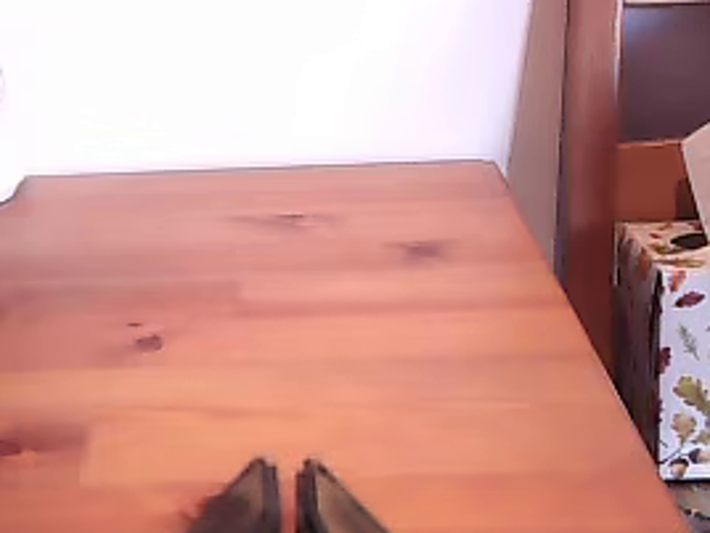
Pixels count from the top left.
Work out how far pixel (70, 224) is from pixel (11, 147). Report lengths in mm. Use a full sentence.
The distance separating pixel (70, 224) and pixel (11, 147) is roughly 80mm.

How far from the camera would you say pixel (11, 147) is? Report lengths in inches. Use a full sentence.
Looking through the camera, pixel (11, 147) is about 34.1in away.

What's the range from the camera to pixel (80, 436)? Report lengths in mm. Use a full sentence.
Pixel (80, 436) is at a depth of 554mm.

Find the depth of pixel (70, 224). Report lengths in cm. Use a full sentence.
From the lens, pixel (70, 224) is about 84.0cm away.

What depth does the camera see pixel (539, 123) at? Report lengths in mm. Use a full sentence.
Along the camera's viewing axis, pixel (539, 123) is 906mm out.

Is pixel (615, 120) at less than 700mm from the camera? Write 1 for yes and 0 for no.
0

